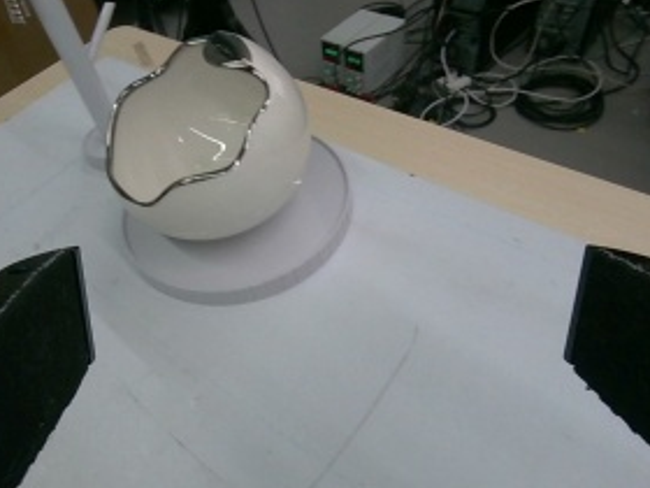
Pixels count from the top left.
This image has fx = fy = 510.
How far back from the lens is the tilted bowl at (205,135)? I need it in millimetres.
The tilted bowl at (205,135) sits about 369 mm away.
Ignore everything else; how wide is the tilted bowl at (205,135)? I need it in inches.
About 4.9 in across.
